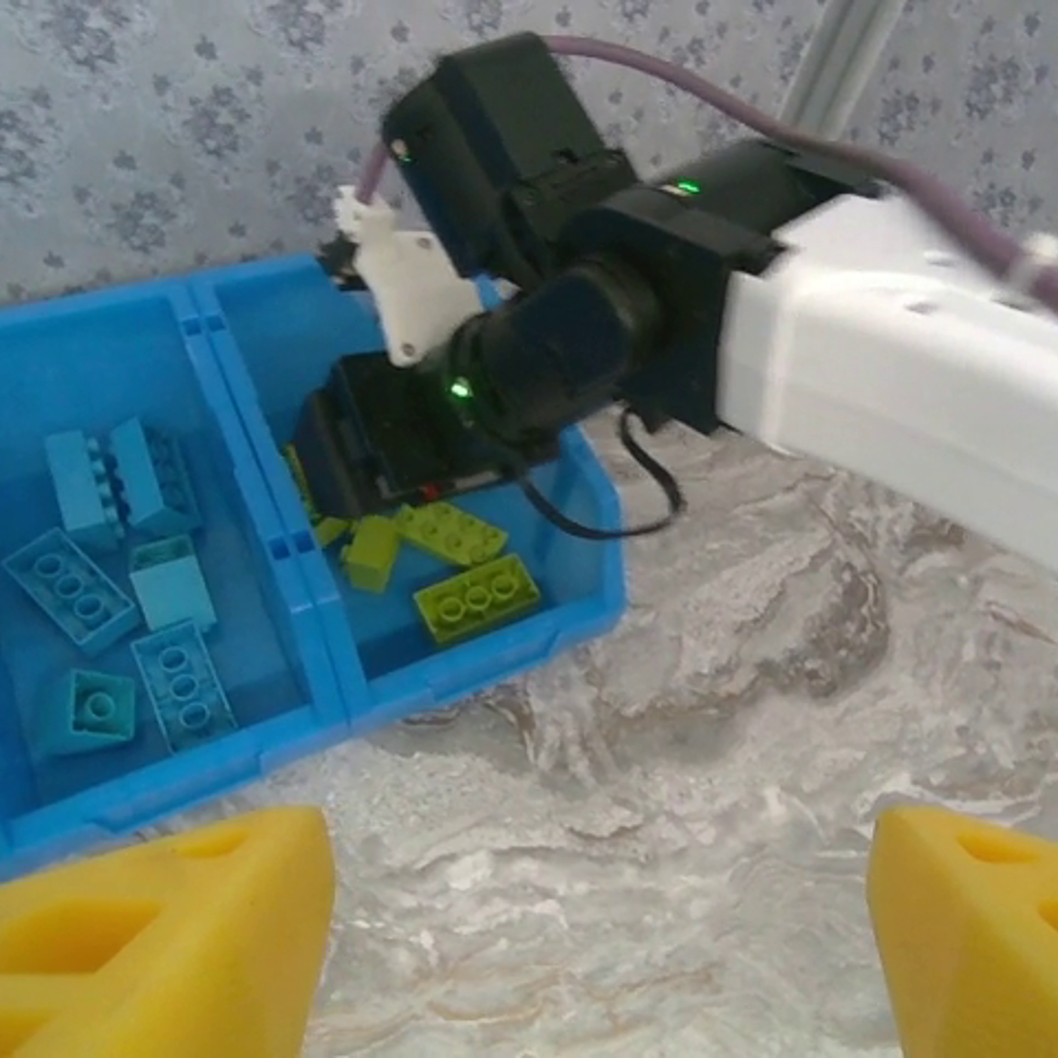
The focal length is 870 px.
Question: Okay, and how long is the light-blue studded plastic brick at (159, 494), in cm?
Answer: around 6.7 centimetres

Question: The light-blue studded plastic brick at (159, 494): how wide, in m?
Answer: around 0.034 metres

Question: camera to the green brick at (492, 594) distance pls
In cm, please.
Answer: around 48.3 centimetres

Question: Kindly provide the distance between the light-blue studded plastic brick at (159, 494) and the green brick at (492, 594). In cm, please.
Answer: around 18.4 centimetres

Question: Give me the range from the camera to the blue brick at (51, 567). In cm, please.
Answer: around 44.2 centimetres

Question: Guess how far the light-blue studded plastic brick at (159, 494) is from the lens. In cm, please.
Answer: around 45.6 centimetres

